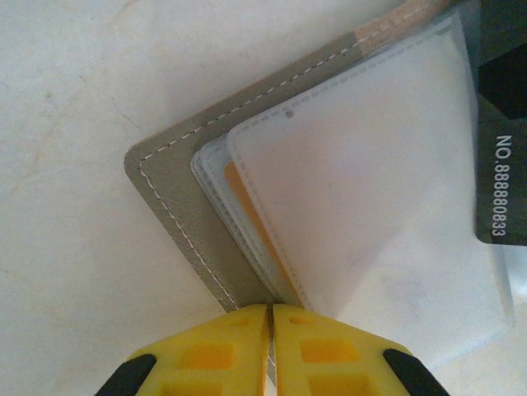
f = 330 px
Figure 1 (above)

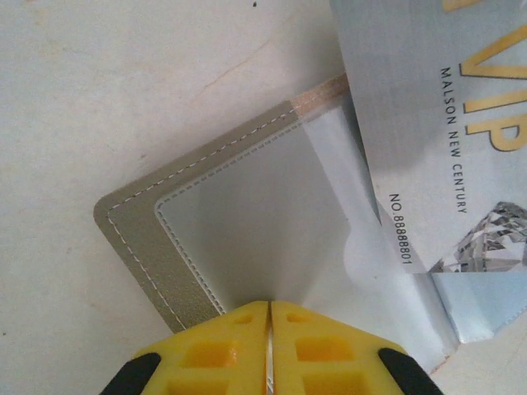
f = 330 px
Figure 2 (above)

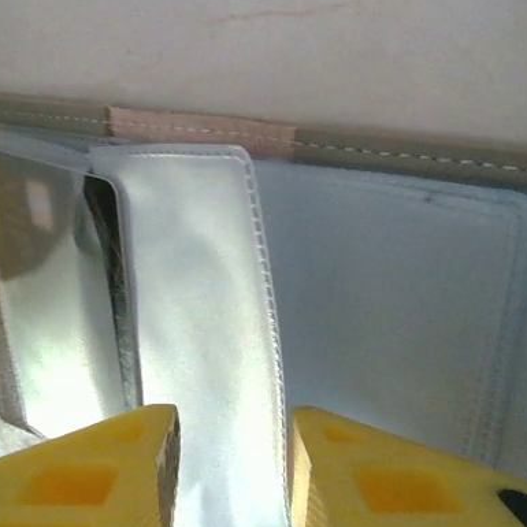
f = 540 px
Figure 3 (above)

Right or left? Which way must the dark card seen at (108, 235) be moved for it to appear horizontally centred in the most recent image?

Right.

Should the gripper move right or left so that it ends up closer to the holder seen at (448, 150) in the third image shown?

Right.

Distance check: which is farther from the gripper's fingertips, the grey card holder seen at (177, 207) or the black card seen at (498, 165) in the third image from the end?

The black card.

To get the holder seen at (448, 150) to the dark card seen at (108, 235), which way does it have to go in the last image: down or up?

Down.

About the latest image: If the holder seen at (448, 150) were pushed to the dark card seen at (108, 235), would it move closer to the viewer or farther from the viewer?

Farther.

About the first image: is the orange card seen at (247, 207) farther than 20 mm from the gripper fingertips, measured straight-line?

Yes.

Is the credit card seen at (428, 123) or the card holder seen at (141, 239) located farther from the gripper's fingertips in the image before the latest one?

The credit card.

